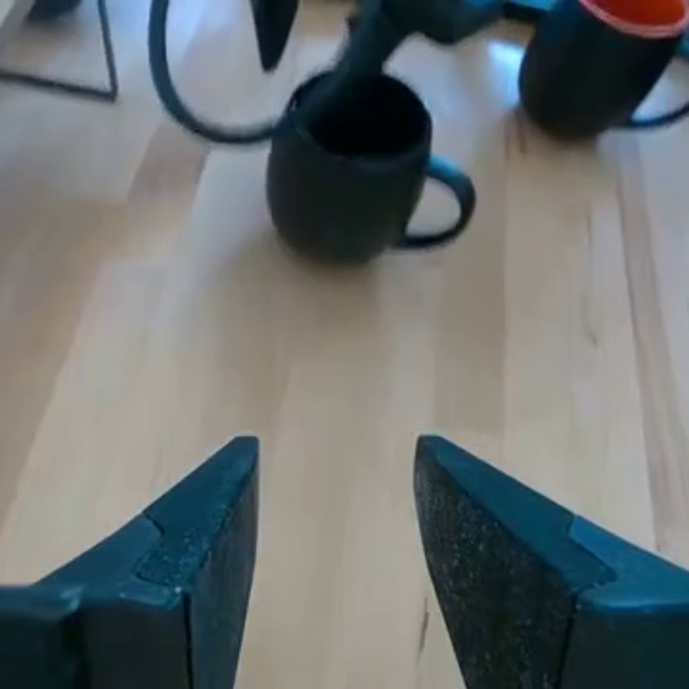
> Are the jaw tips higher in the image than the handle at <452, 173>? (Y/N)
N
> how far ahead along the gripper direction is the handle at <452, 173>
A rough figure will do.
0.36 meters
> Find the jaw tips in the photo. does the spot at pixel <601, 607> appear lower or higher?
Lower
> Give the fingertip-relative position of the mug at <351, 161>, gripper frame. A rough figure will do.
Right 0.03 meters, up 0.04 meters, forward 0.27 meters
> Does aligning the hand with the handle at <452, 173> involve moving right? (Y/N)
Y
